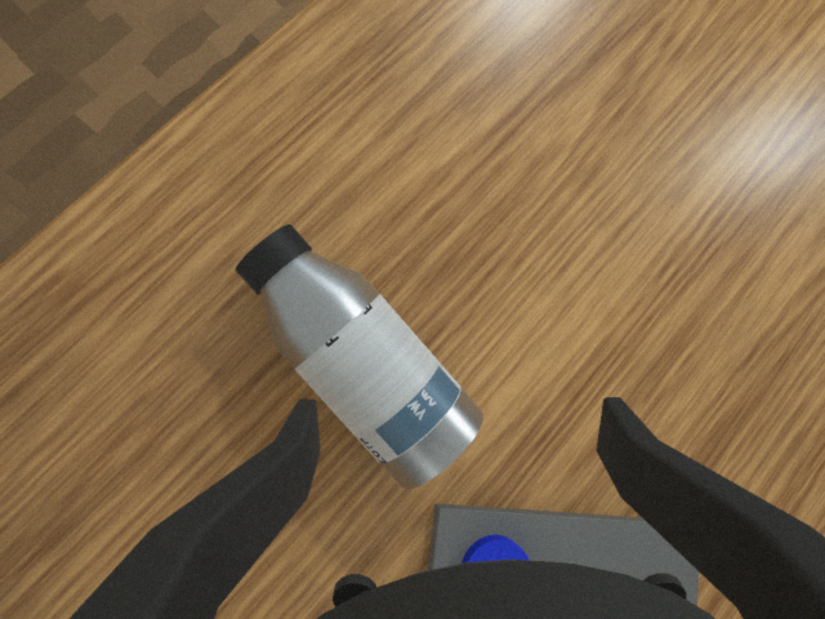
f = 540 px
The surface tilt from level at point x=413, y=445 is 24°.
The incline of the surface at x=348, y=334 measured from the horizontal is 1°.
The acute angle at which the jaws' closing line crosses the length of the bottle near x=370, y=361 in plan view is 48°.
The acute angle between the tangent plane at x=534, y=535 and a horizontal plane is 0°.
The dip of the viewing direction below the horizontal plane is 77°.
